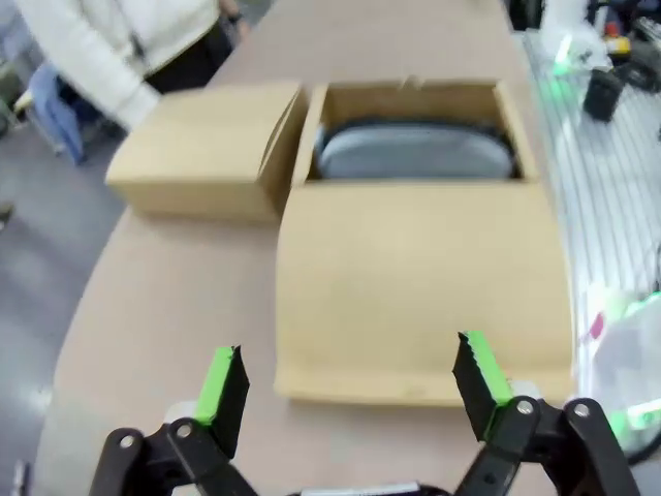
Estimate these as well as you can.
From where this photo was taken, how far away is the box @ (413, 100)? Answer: 452 mm
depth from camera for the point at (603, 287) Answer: 457 mm
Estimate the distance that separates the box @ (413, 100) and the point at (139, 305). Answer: 434 mm
